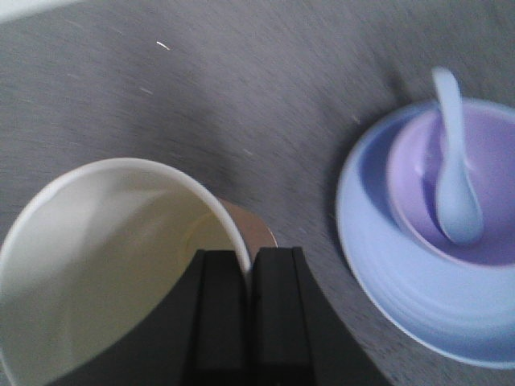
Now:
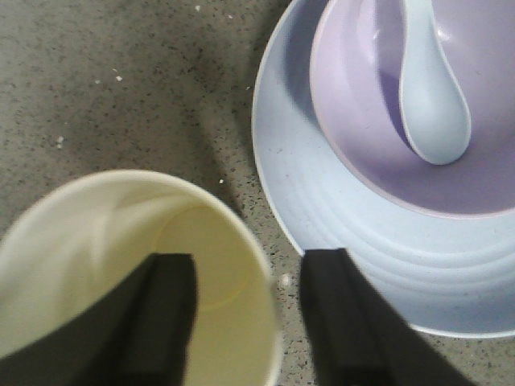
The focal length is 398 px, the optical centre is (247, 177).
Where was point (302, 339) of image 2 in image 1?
hidden
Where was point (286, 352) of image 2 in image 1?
hidden
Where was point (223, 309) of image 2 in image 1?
hidden
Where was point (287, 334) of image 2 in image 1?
hidden
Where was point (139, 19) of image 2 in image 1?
[260, 121]
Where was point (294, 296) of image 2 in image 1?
hidden
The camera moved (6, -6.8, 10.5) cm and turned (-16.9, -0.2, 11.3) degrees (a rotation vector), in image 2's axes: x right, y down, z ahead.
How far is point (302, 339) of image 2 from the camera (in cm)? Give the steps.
Same point in image 1: hidden, so can't triangulate
Depth by eye: about 24.1 cm
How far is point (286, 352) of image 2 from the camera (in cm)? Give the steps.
Same point in image 1: hidden, so can't triangulate
Depth by eye: about 24.2 cm
